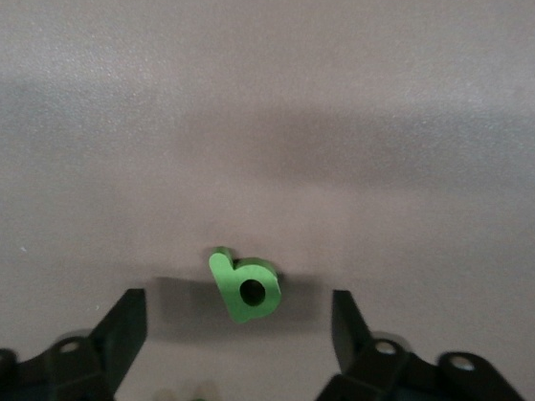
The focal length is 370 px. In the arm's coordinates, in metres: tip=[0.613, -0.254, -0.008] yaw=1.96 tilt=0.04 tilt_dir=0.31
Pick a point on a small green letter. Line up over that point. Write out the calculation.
Small green letter: at (245, 286)
Spot straight below the gripper: (238, 315)
Offset right in the picture: about 0.004 m
Offset up in the picture: about 0.015 m
Picture right, in the arm's axes = (cos(yaw), sin(yaw)) = (cos(1.96), sin(1.96)) = (-0.379, 0.925)
Picture up, in the arm's axes = (-sin(yaw), cos(yaw)) = (-0.925, -0.379)
Move = offset right * picture right + offset up * picture up = 0.004 * (-0.379, 0.925) + 0.015 * (-0.925, -0.379) = (-0.015, -0.002) m
Target = tip + move = (0.613, -0.254) + (-0.015, -0.002) = (0.598, -0.256) m
Distance to move = sqrt((-0.015)^2 + (-0.002)^2) = 0.015 m
Lined up already (within 0.02 m)? 0.015 < 0.02, so yes
